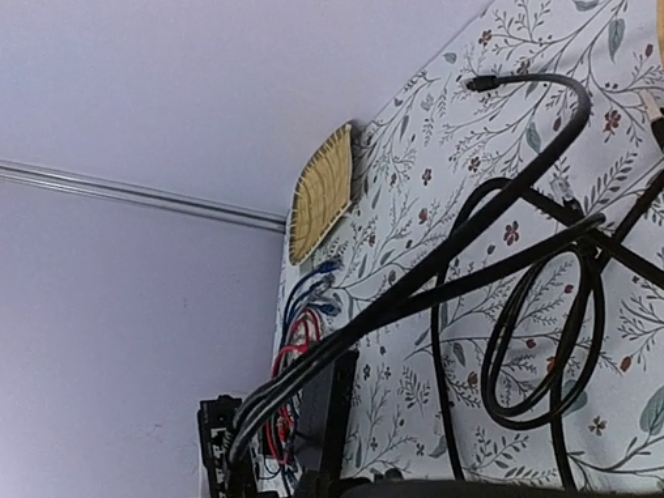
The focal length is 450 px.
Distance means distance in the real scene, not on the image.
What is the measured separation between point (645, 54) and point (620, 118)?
1.76 inches

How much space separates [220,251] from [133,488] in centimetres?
51.0

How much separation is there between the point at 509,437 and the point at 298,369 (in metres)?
0.18

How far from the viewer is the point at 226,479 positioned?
0.20 m

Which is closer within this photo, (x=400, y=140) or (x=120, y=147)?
(x=400, y=140)

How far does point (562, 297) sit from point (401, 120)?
12.49 inches

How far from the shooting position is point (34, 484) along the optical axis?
62.9 cm

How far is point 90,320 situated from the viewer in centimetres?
76.3

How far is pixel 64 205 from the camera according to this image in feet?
2.60

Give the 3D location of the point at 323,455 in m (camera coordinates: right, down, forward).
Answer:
(-0.011, 0.234, 0.469)

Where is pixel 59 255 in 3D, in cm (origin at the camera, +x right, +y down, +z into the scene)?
(-53.7, 1.0, 76.6)

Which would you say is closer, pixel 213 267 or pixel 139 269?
pixel 139 269

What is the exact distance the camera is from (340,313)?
0.56m

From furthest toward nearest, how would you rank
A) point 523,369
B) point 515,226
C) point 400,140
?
point 400,140 > point 515,226 > point 523,369

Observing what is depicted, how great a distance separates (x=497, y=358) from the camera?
0.909ft

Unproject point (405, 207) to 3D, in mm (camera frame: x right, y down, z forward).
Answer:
(76, -43, 456)

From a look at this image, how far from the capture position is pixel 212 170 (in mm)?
772

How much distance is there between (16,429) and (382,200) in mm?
775

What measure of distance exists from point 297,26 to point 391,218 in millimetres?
232

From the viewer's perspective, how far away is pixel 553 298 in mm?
251

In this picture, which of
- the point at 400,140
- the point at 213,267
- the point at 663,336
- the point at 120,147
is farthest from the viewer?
the point at 213,267

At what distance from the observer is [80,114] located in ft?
1.96

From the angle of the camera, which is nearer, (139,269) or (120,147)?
(120,147)
